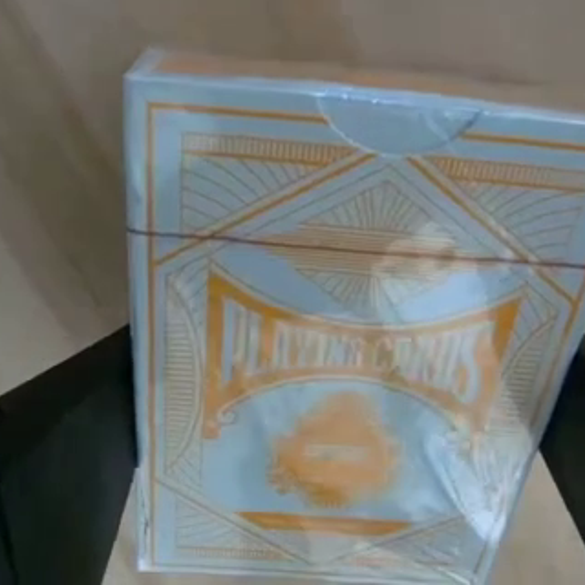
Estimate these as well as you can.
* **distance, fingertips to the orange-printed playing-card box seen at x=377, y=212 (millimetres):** 41
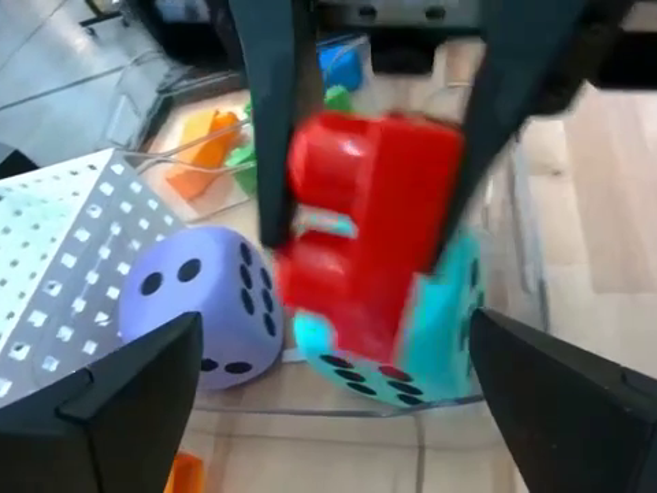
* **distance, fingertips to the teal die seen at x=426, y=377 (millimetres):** 99
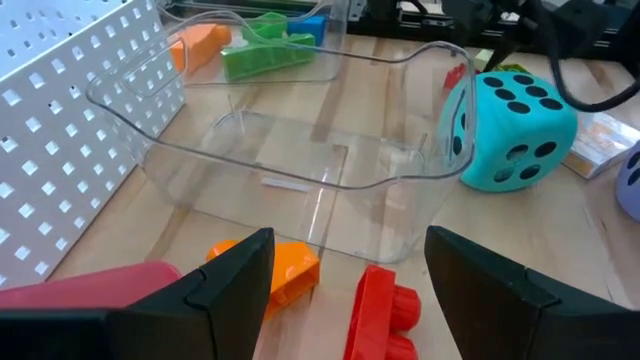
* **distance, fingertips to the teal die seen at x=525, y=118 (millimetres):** 208
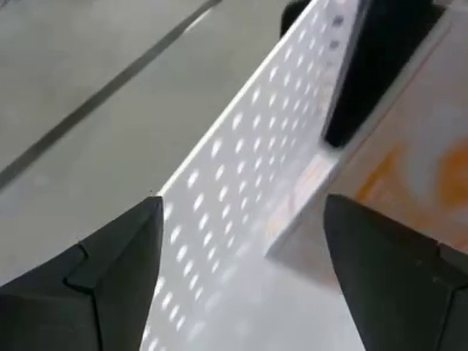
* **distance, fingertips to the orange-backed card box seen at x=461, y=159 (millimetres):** 61
